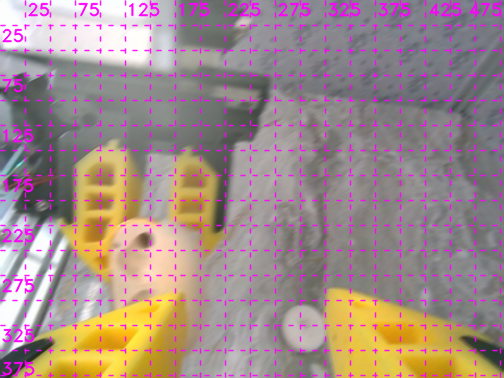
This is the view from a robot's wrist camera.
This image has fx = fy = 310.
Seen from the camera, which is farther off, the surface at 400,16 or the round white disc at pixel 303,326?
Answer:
surface at 400,16
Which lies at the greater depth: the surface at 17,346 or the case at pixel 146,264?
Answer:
surface at 17,346
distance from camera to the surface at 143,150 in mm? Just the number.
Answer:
154
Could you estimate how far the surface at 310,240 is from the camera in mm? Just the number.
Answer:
426
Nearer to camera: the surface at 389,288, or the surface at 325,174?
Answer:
surface at 389,288
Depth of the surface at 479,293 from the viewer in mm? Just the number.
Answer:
410
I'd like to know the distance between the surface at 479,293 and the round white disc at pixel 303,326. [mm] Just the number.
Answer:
261
